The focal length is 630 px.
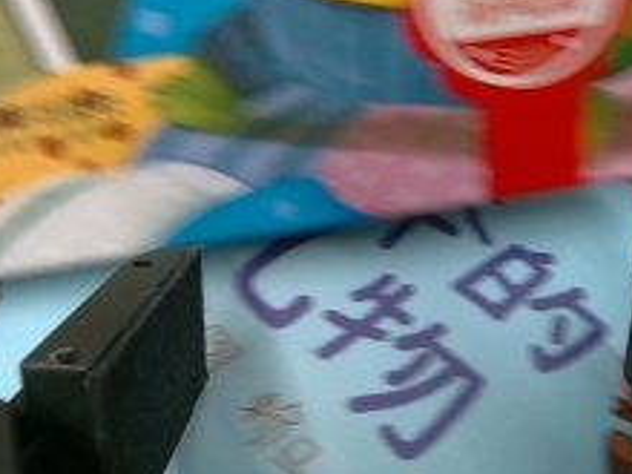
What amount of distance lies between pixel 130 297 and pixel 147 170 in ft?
0.139

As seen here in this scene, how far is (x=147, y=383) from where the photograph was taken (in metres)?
0.068

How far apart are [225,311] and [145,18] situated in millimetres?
50

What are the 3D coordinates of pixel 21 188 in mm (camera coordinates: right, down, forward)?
(-51, -9, 112)

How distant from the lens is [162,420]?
7.3 cm

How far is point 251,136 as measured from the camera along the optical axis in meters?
0.108

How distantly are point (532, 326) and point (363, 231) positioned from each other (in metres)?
0.035

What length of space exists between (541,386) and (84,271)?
82 mm

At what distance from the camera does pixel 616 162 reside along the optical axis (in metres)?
0.110

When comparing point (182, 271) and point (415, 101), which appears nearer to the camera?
point (182, 271)

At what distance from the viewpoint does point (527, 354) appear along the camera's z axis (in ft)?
0.338

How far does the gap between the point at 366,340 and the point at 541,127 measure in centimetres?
4.8

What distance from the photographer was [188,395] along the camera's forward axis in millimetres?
83

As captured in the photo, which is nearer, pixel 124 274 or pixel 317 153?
pixel 124 274

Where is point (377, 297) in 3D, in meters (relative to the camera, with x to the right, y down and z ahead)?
(0.011, 0.011, 0.110)

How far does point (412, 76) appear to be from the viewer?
104mm

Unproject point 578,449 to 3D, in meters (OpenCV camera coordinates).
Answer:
(0.041, 0.033, 0.095)

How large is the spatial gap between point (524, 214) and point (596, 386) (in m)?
0.034

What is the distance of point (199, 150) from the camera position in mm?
109

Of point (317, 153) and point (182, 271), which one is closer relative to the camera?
point (182, 271)

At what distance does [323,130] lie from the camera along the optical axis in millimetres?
108
